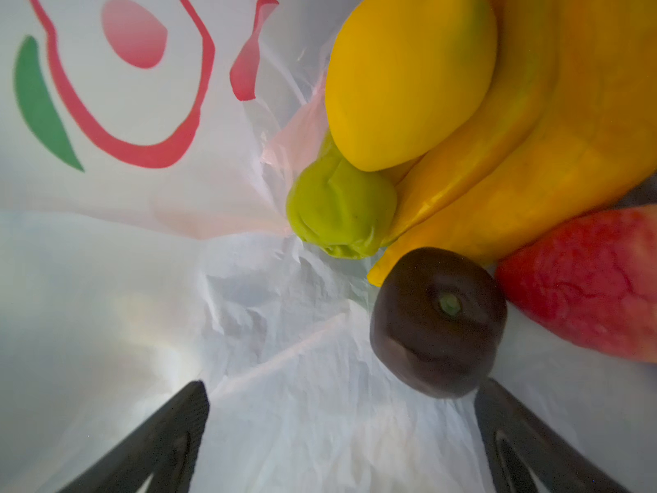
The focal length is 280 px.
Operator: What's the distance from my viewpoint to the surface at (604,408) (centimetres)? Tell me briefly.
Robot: The camera sees the surface at (604,408) at a depth of 12.6 cm.
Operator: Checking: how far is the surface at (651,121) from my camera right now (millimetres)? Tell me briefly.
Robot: The surface at (651,121) lies at roughly 71 mm from the camera.
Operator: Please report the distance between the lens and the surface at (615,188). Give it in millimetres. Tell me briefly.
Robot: The surface at (615,188) has a depth from the camera of 85 mm.
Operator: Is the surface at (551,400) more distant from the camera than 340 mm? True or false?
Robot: false
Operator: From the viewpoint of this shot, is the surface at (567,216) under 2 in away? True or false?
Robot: false
